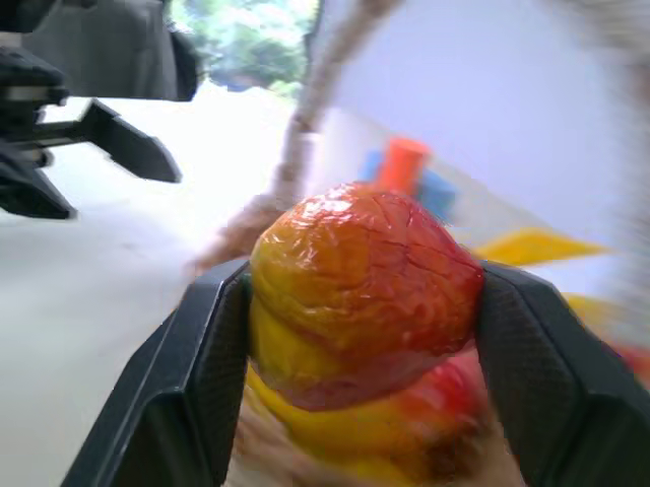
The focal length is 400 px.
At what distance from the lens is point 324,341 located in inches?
2.90

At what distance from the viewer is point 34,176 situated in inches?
7.02

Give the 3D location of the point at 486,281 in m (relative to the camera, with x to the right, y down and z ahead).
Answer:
(0.036, 0.008, 0.086)

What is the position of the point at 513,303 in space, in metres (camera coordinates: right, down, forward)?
(0.036, 0.011, 0.074)

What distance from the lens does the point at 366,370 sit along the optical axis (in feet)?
0.252

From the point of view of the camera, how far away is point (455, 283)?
0.269ft

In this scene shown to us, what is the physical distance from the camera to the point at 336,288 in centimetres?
7.3

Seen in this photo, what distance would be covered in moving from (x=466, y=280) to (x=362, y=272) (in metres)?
0.025

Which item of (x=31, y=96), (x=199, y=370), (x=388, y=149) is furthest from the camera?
(x=388, y=149)

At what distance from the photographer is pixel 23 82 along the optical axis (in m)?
0.208

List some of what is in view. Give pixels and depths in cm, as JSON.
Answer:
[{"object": "small red-and-yellow fruit", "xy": [361, 284], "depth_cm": 7.4}]

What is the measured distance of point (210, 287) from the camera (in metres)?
0.079

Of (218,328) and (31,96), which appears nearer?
(218,328)

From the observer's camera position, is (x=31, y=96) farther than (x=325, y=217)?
Yes

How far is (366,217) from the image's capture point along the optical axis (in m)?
0.080

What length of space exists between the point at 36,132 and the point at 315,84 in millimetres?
170

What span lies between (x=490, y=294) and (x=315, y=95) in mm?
135
